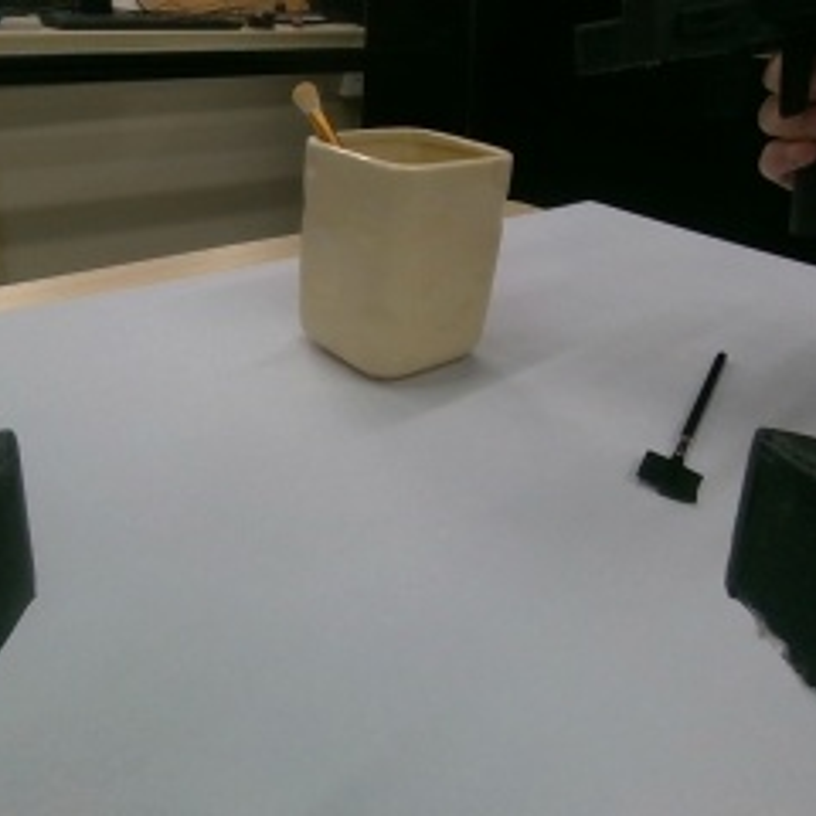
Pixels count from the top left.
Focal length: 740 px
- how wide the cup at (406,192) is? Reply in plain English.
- Something like 0.096 meters.
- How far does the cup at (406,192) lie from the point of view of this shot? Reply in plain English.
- About 0.327 meters from the camera.
